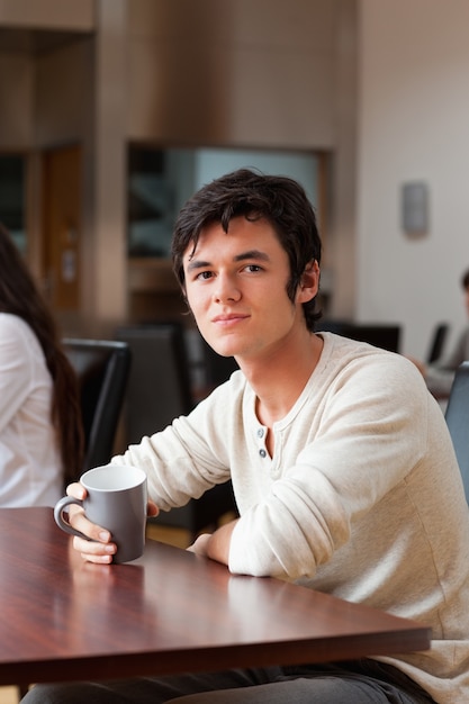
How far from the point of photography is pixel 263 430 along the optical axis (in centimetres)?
163

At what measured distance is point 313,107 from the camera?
7.79 meters

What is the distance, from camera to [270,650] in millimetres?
1092

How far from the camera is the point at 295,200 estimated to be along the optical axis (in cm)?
159

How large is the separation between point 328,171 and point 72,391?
553 cm

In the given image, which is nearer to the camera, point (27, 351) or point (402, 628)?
point (402, 628)

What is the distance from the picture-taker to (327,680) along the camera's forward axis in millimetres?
1368

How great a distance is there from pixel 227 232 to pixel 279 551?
0.43 metres

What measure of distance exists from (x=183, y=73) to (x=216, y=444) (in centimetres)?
600

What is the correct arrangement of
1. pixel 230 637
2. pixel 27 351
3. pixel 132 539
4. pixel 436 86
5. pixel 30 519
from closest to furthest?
pixel 230 637
pixel 132 539
pixel 30 519
pixel 27 351
pixel 436 86

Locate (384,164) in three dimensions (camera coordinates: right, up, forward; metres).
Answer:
(0.92, 1.16, 7.48)

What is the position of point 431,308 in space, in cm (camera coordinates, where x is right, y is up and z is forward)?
(114, 25, 704)

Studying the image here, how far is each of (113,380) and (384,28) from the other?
528cm

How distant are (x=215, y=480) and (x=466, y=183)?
5.16 metres

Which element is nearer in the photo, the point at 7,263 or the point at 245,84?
the point at 7,263

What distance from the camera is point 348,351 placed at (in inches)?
63.1

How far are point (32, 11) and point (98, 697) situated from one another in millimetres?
6147

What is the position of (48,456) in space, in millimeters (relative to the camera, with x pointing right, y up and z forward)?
(-405, -227, 2645)

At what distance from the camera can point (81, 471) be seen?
263 centimetres

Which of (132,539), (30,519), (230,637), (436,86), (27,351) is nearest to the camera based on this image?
(230,637)

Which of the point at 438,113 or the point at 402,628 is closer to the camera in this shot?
the point at 402,628

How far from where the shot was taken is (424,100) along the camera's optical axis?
275 inches

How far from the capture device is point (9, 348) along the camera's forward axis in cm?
260
